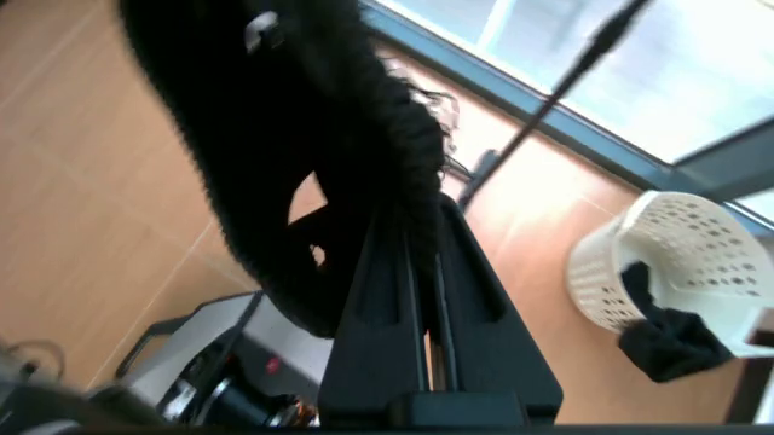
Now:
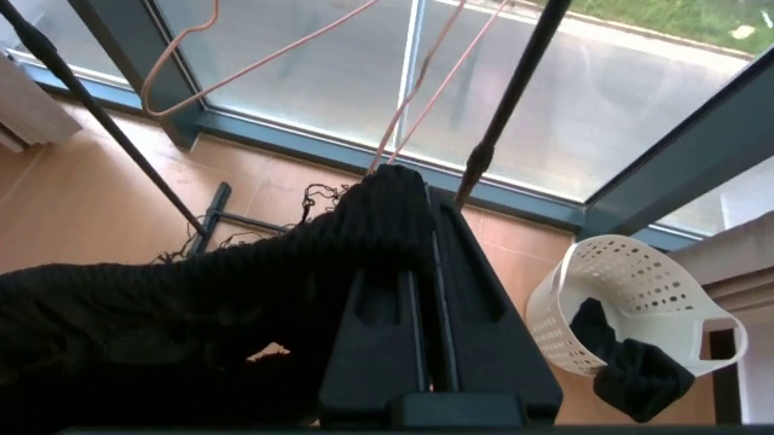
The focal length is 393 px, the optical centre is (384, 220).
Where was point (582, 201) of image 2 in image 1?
[668, 162]
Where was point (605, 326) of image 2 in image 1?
[645, 292]
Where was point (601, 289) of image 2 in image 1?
[656, 256]
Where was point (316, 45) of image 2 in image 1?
out of view
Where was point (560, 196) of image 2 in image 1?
[647, 151]
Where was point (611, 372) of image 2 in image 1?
[645, 328]
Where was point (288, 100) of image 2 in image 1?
out of view
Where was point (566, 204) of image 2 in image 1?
[650, 161]
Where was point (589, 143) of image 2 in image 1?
[709, 91]
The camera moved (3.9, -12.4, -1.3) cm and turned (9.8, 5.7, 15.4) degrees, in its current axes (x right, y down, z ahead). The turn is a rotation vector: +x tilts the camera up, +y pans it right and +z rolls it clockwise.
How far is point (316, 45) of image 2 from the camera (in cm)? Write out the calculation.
Same point in image 1: out of view, so can't triangulate
Depth by eye ≈ 107.8 cm
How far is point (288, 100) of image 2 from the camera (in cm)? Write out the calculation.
Same point in image 1: out of view, so can't triangulate
Depth by eye ≈ 135.5 cm
